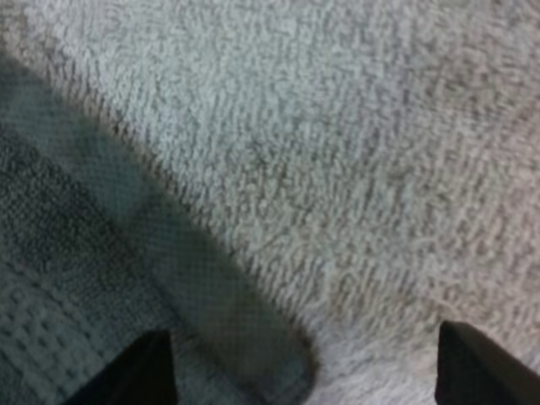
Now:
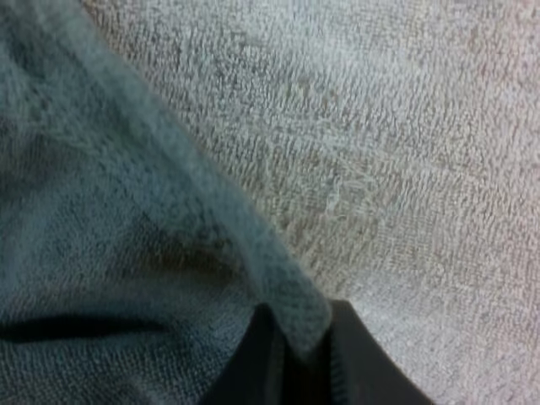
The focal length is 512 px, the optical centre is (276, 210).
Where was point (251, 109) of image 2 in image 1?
[308, 220]
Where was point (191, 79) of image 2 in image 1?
[213, 173]
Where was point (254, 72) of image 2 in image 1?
[316, 166]
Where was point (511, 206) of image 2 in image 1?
out of view
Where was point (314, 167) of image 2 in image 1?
[403, 309]
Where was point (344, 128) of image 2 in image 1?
[458, 256]
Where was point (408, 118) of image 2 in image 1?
out of view
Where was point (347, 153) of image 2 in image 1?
[458, 294]
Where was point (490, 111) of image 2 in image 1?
out of view
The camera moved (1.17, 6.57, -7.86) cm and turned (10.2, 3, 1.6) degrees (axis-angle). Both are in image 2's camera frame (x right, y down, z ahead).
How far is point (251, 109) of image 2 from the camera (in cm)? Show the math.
In image 1: (308, 220)
Lens distortion: small
Without the rotation = (308, 220) rotated by (-10.2, -3, -1.6) degrees = (283, 312)
Shift in y = 312 - 109 = 203 px
Pixels from centre = 312 - 210 = 102 px
Depth = (focal length * move down - pixels from centre * move ahead) / shift = (512 * 6.57 - 102 * (-7.86)) / 203 = (3363.84 - (-801.72)) / 203 = 4165.56 / 203 = 20.5 cm
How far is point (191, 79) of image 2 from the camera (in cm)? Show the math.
In image 1: (213, 173)
Lens distortion: small
Without the rotation = (213, 173) rotated by (-10.2, -3, -1.6) degrees = (186, 267)
Shift in y = 267 - 79 = 188 px
Pixels from centre = 267 - 210 = 57 px
Depth = (focal length * move down - pixels from centre * move ahead) / shift = (512 * 6.57 - 57 * (-7.86)) / 188 = (3363.84 - (-448.02)) / 188 = 3811.86 / 188 = 20.3 cm
